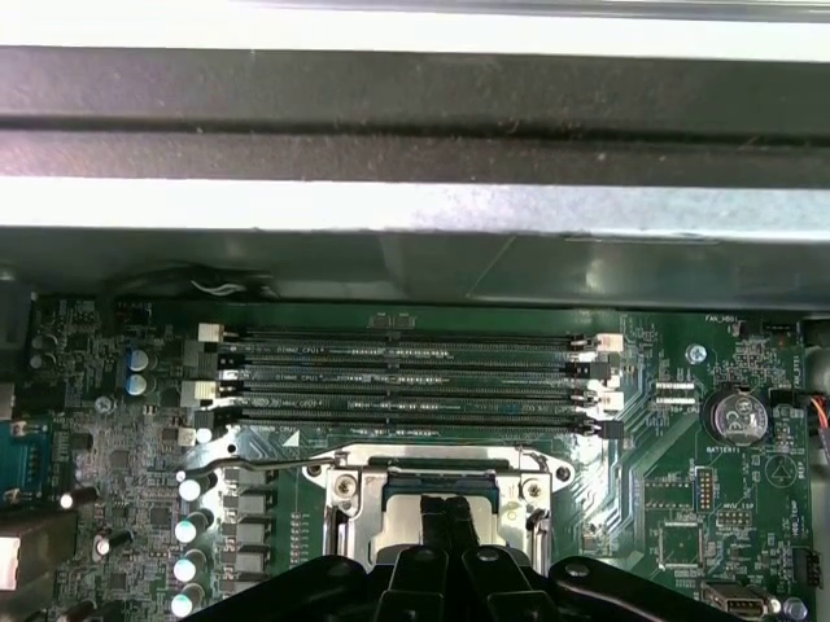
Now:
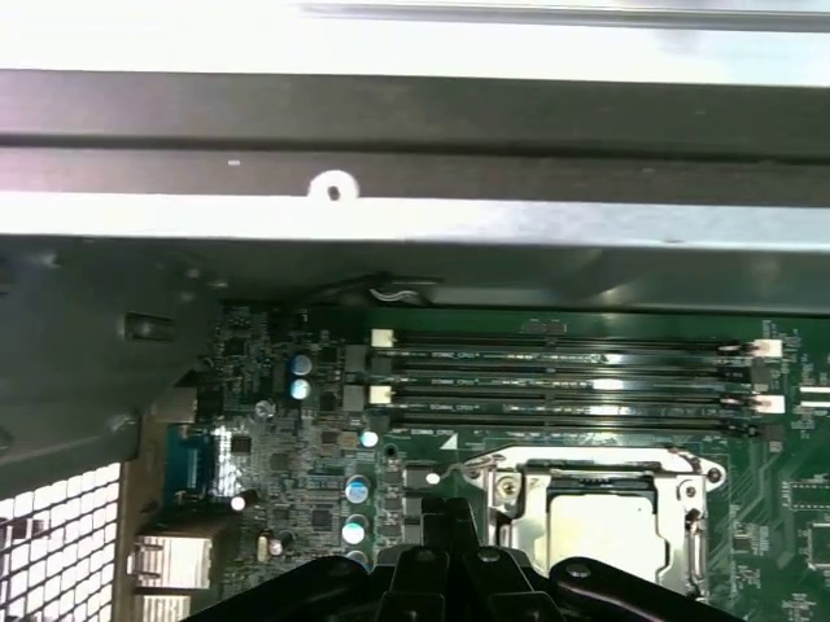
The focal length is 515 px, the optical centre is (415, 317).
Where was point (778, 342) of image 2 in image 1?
[620, 337]
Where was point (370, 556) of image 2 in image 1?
[210, 554]
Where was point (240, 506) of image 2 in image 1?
[68, 504]
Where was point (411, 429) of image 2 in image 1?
[253, 426]
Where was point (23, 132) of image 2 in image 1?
out of view
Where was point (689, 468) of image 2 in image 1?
[536, 466]
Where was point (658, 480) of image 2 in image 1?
[500, 478]
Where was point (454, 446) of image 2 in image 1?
[296, 443]
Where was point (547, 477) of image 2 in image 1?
[384, 475]
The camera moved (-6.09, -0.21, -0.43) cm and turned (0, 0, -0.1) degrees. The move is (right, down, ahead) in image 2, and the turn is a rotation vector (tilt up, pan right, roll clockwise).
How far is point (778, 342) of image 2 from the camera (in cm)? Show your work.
Same point in image 1: (620, 337)
Lens distortion: small
Corrected for the turn = (620, 337) rotated by (0, 0, 0.1) degrees = (620, 337)
Parallax in x = 620 - 778 = -158 px
Pixels from centre = 620 - 415 = 205 px
Depth = (focal length × move right - pixels from centre × move ahead) / parallax = (515 × (-6.09) - 205 × (-0.43)) / (-158) = (-3136.35 - (-88.15)) / (-158) = -3048.2 / (-158) = 19.3 cm
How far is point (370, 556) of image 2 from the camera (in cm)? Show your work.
Same point in image 1: (210, 554)
Lens distortion: small
Corrected for the turn = (210, 554) rotated by (0, 0, 0.1) degrees = (210, 554)
Parallax in x = 210 - 370 = -160 px
Pixels from centre = 210 - 415 = -205 px
Depth = (focal length × move right - pixels from centre × move ahead) / parallax = (515 × (-6.09) - (-205) × (-0.43)) / (-160) = (-3136.35 - 88.15) / (-160) = -3224.5 / (-160) = 20.2 cm
